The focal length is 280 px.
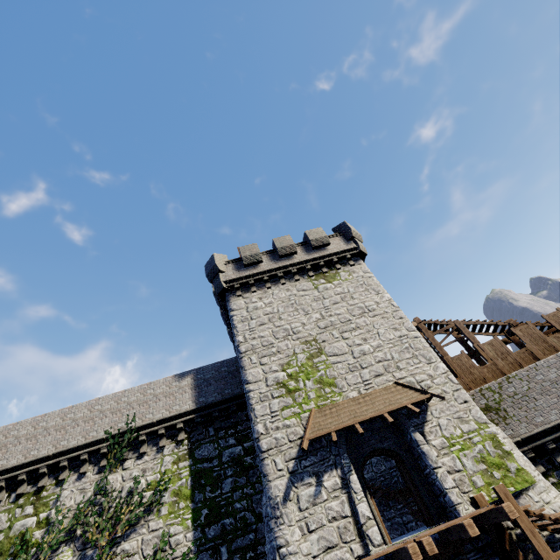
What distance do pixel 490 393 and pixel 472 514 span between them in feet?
25.5

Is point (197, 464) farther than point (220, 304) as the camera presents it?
No

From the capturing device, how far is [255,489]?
13359 millimetres

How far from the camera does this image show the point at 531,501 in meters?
9.96

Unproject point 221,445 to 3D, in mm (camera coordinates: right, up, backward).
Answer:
(-3081, -8781, -14828)

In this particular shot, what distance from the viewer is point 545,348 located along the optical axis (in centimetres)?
1532

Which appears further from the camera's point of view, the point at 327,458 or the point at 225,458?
the point at 225,458

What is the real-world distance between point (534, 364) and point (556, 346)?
208cm

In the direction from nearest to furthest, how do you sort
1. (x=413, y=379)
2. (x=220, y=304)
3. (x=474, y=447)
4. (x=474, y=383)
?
(x=474, y=447) < (x=413, y=379) < (x=474, y=383) < (x=220, y=304)

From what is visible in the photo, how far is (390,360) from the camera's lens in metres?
14.2

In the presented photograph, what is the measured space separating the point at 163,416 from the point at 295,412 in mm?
7969

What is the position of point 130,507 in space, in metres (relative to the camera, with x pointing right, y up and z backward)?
(-6.91, -10.55, -12.96)

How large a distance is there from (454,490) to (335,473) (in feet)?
13.9

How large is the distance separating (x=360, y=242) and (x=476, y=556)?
16.6 meters

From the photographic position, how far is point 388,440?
40.6 feet

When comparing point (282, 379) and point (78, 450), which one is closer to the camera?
point (282, 379)

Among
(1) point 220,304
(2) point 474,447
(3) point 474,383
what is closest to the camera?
(2) point 474,447

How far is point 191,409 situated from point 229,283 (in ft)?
25.5

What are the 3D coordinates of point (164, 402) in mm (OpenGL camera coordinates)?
(-6735, -7091, -16266)

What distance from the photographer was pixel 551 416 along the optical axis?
42.8 ft

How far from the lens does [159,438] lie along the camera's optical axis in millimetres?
15211

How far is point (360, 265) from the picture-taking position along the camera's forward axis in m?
19.3

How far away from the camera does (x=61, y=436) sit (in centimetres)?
1542
